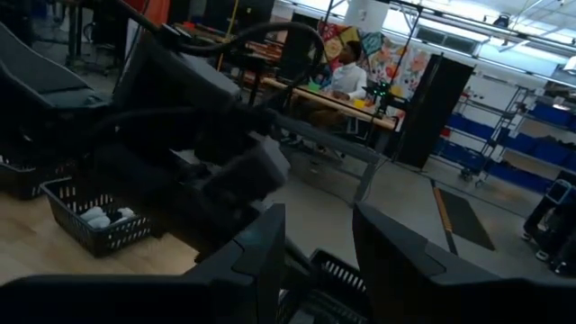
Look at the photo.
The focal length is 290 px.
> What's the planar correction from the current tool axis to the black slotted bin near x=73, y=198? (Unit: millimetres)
left by 290 millimetres, down by 117 millimetres
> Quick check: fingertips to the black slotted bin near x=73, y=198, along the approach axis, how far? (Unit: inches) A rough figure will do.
9 inches
